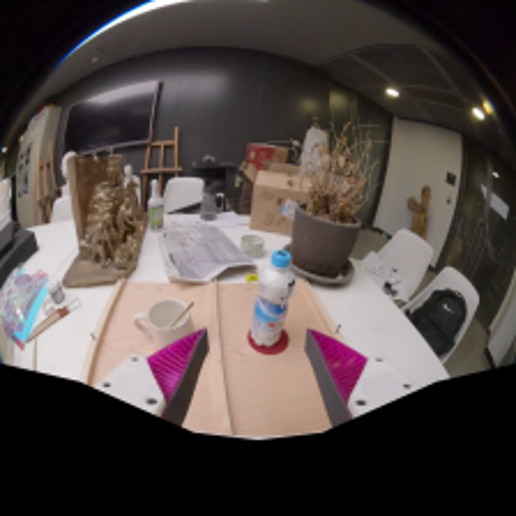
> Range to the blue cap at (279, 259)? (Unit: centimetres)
31.5 cm
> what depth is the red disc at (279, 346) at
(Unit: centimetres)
39.7 cm
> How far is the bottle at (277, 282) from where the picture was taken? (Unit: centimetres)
32.0 cm
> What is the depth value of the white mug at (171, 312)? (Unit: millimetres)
376 mm
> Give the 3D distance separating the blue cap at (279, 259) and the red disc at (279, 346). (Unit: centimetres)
20.5 cm
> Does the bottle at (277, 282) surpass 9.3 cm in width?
No
